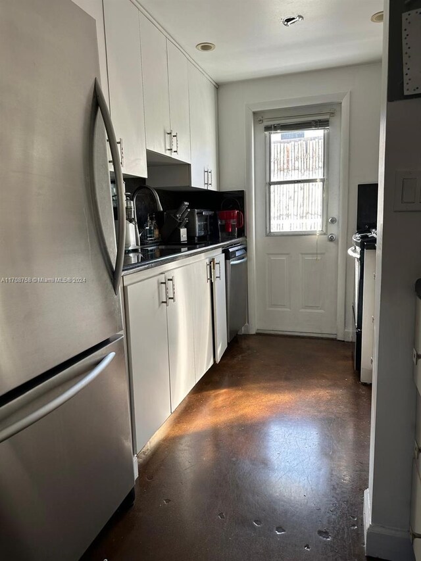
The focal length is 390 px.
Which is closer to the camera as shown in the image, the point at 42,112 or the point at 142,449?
the point at 42,112

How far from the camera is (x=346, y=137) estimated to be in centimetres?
323

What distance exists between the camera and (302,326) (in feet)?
12.0

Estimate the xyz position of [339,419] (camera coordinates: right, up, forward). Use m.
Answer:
(0.71, -0.77, 2.12)

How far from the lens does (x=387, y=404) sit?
119 centimetres

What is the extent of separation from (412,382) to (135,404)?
108 cm

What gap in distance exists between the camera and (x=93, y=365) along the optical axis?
125cm

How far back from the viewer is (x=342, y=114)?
10.5 feet

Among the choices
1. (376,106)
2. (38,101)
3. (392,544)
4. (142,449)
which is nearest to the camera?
(38,101)

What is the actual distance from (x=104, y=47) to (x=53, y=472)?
5.78 feet

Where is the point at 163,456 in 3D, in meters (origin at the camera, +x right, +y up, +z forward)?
(-0.23, -0.85, 1.86)

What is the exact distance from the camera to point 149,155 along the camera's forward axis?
2426mm

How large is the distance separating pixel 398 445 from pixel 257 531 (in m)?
0.60

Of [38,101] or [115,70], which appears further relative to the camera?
[115,70]

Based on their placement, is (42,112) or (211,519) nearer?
(42,112)

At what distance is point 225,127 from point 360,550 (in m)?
3.23

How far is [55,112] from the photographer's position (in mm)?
1086

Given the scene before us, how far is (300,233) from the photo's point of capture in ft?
11.6

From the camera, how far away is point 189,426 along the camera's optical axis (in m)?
2.11

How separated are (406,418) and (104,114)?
135cm

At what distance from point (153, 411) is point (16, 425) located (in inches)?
37.6

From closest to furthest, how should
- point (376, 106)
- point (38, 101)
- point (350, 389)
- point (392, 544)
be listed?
point (38, 101) < point (392, 544) < point (350, 389) < point (376, 106)

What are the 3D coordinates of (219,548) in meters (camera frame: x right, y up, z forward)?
(0.03, -0.92, 1.32)
